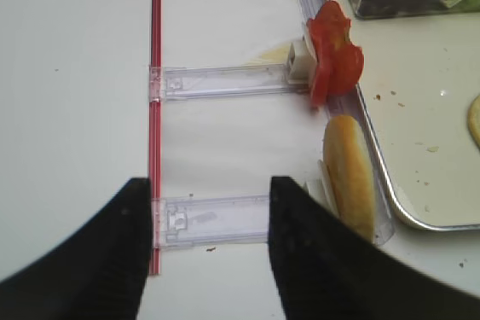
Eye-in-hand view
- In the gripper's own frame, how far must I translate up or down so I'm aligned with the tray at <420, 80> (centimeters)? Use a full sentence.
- The TCP, moving up or down in the end effector's frame to center on the tray at <420, 80>, needs to go 5.0 cm down.
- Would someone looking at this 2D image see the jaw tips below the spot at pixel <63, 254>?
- No.
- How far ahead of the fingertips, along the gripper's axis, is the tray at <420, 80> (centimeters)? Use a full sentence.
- Ignoring sideways offset, the tray at <420, 80> is ahead of the fingertips along the approach axis by 28.0 cm.
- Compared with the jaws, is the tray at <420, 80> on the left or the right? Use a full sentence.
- The lateral correction needed for the tray at <420, 80> is to the right.
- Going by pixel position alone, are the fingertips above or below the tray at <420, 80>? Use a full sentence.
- The fingertips appear below the tray at <420, 80> in the picture.
